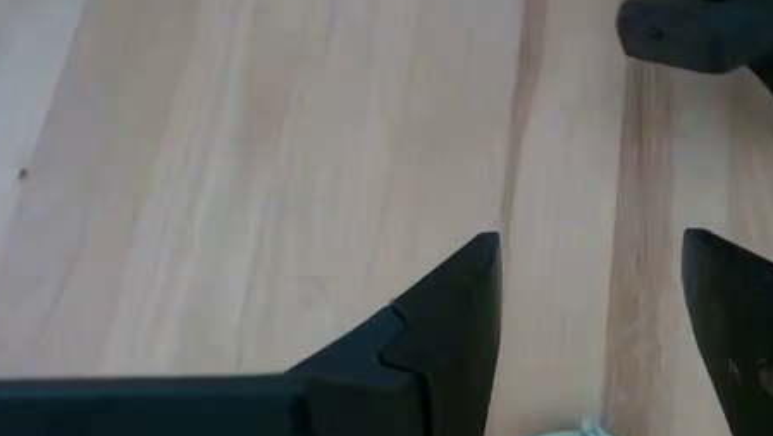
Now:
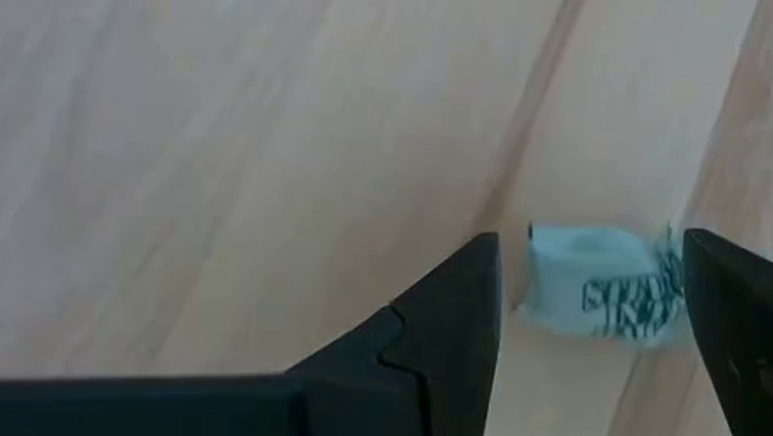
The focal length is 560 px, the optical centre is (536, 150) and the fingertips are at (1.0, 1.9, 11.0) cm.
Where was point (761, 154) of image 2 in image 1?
[642, 341]
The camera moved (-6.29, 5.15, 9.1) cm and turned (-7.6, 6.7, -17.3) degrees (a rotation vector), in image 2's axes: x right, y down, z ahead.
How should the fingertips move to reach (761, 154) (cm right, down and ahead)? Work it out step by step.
Same point in image 1: (642, 341)
Lens distortion: small
With the camera's turn undone = (642, 341) rotated by (7.6, -6.7, 17.3) degrees = (526, 273)
Shift in x = 526 - 761 = -235 px
Pixels from centre = 526 - 536 = -10 px
Depth = (focal length × move right - pixels from centre × move ahead) / shift = (560 × (-6.29) - (-10) × 9.1) / (-235) = (-3522.4 - (-91)) / (-235) = -3431.4 / (-235) = 14.6 cm
Right of the camera = (x - centre x) × depth / focal length = (761 - 536) × 14.6 / 560 = 5.9 cm
Down from the camera = (y - centre y) × depth / focal length = (154 - 150) × 14.6 / 560 = 0.1 cm
Offset = (right, down, depth) - fingertips = (5.9, 0.1, 14.6) - (1.0, 1.9, 11.0) = (4.9, -1.8, 3.6) cm
Between the fingers? no
